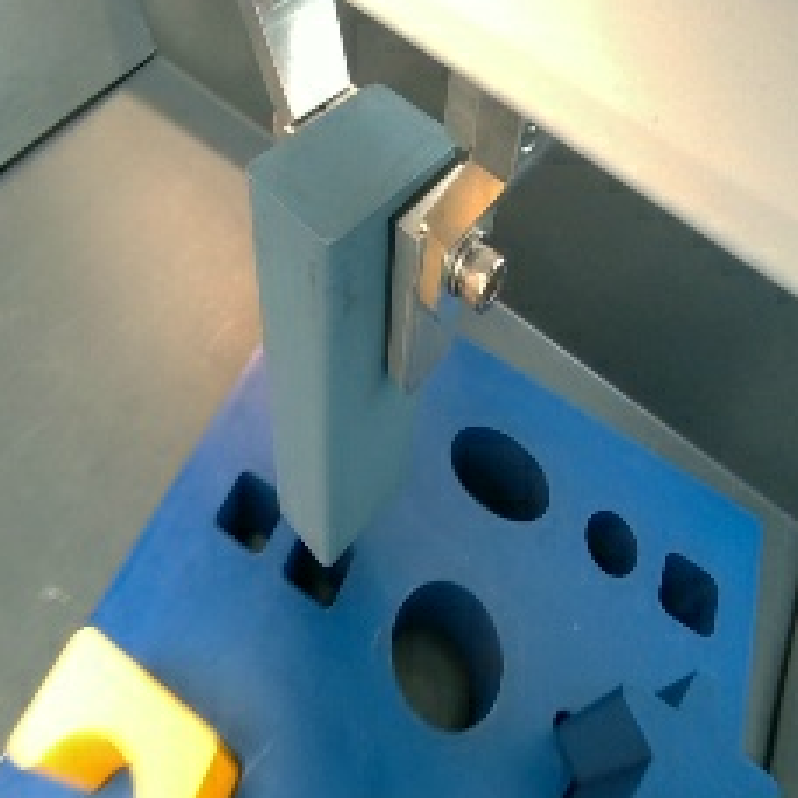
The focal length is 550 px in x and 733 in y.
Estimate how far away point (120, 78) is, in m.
0.417
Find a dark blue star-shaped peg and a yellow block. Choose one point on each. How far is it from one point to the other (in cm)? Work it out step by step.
Dark blue star-shaped peg: at (659, 778), depth ≈ 14.8 cm
Yellow block: at (96, 712), depth ≈ 14.6 cm
Gap in the image plane ≈ 15.4 cm
Depth gap = 14.8 − 14.6 = 0.2 cm
Distance = √(gap in the image plane² + depth gap²) = √(15.4² + 0.2²) = 15.4 cm
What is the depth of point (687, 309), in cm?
28.7
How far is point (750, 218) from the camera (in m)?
0.062
